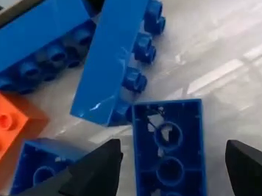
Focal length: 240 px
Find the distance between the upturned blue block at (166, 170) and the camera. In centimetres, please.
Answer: 11 centimeters
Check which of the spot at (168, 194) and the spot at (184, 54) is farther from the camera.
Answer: the spot at (184, 54)
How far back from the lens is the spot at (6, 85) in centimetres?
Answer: 12 centimeters
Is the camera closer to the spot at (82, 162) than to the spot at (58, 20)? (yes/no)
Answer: yes
